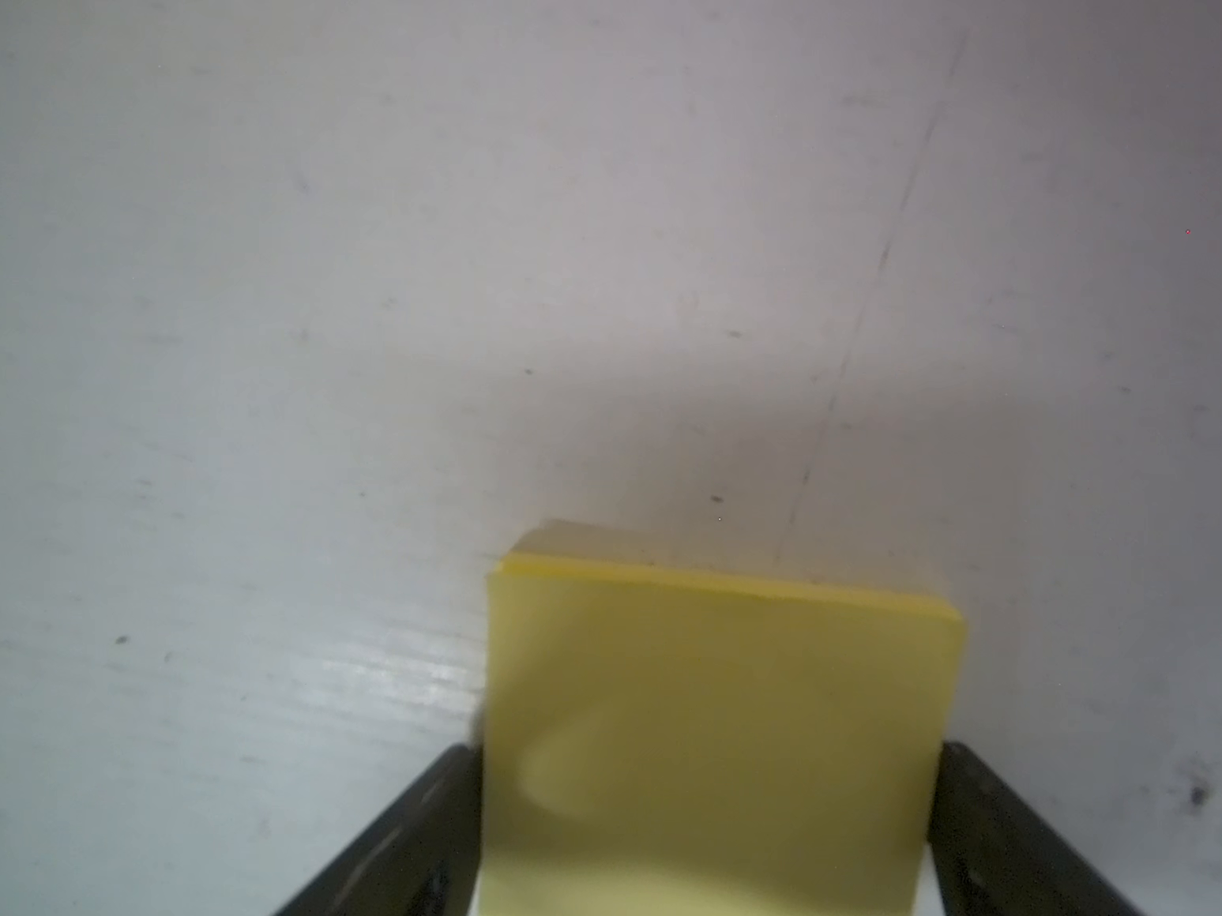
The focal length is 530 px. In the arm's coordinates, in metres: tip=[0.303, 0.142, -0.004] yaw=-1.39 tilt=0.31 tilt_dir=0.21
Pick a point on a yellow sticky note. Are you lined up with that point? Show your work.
Yellow sticky note: pixel (712, 718)
Where the gripper would land: (695, 774)
Error right in the picture ≈ 0.003 m
Error up in the picture ≈ 0.020 m
Picture right, in the arm's axes = (cos(yaw), sin(yaw)) = (cos(-1.39), sin(-1.39)) = (0.180, -0.984)
Picture up, in the arm's axes = (-sin(yaw), cos(yaw)) = (0.984, 0.180)
Move = error right × picture right + error up × picture up = 0.003 × (0.180, -0.984) + 0.020 × (0.984, 0.180) = (0.020, 0.001) m
Target = tip + move = (0.303, 0.142) + (0.020, 0.001) = (0.323, 0.143) m
Distance to move = √(0.020² + 0.001²) = 0.02002 m
Lined up (within 0.02 m)? 0.02002 ≥ 0.02, so no
